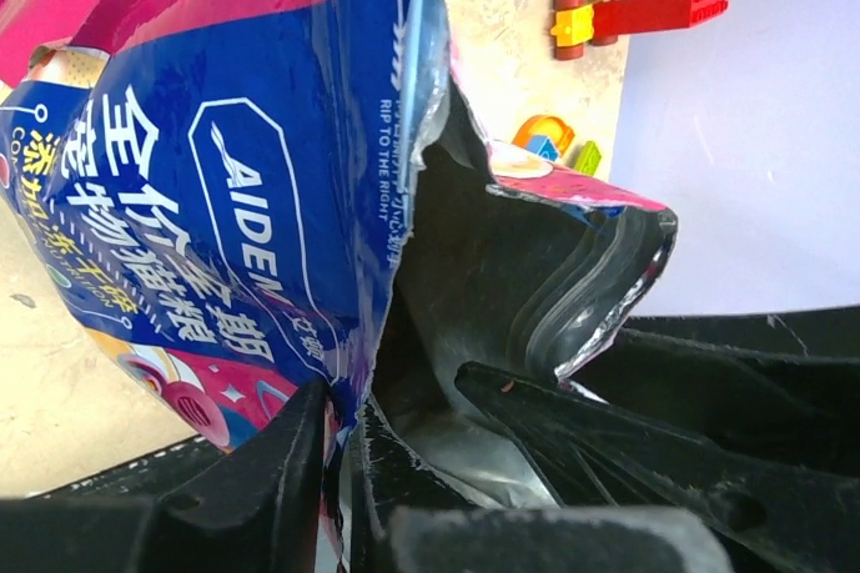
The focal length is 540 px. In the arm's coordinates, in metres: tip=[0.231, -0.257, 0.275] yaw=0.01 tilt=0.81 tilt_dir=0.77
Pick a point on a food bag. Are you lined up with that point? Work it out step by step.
Food bag: pixel (200, 136)
Spot straight below the gripper: (104, 236)
Gap right in the image ≈ -0.030 m (measured parallel to the ground, though from here the point appears right of the landing spot)
Gap up in the image ≈ 0.067 m
Image right, in the arm's axes = (cos(yaw), sin(yaw)) = (cos(0.01), sin(0.01)) = (1.000, 0.010)
Image up, in the arm's axes = (-sin(yaw), cos(yaw)) = (-0.010, 1.000)
Move = gap right · image right + gap up · image up = -0.030 · (1.000, 0.010) + 0.067 · (-0.010, 1.000) = (-0.031, 0.067) m
Goal = tip + move = (0.231, -0.257) + (-0.031, 0.067) = (0.200, -0.190) m
Length of the move = √((-0.031)² + 0.067²) = 0.074 m
Lined up (within 0.02 m)? 0.074 ≥ 0.02, so no
